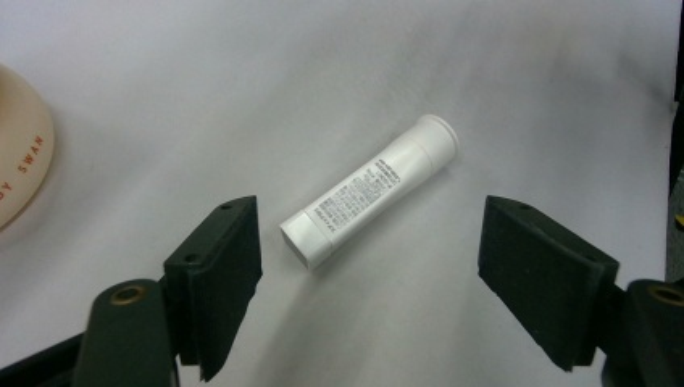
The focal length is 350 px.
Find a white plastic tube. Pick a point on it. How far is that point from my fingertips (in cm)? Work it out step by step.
Where the fingertips would meet: pixel (371, 216), depth: about 11.4 cm
White plastic tube: pixel (321, 226), depth: about 14.6 cm
Forward = object depth - fingertip depth = 14.6 - 11.4 = 3.2 cm
Right of the fingertips: about -1.8 cm
Down from the fingertips: about 0.6 cm
Total distance = sqrt(forward^2 + right^2 + down^2) = sqrt(3.2^2 + (-1.8)^2 + 0.6^2) = 3.7 cm
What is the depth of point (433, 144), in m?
0.163
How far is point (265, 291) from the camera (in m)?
0.150
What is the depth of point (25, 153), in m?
0.141
